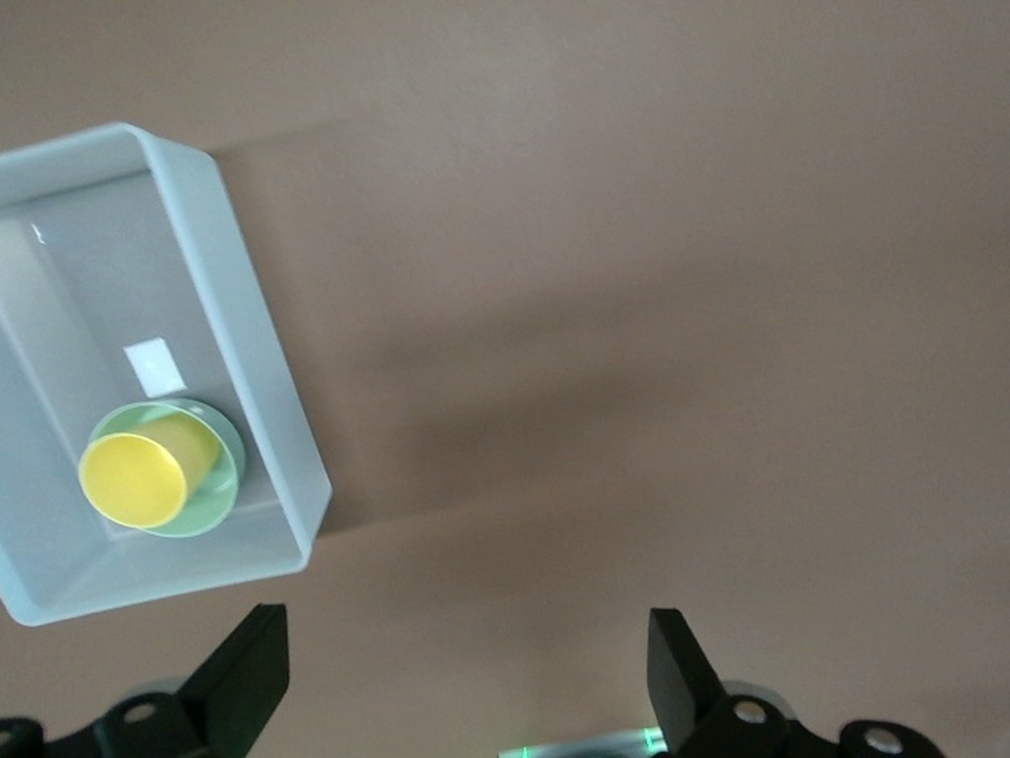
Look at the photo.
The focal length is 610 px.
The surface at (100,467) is 8.8 centimeters above the table.
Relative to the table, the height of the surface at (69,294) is 0.0 centimeters.
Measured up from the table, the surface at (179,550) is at 3.9 centimeters.
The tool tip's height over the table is 35.5 centimeters.
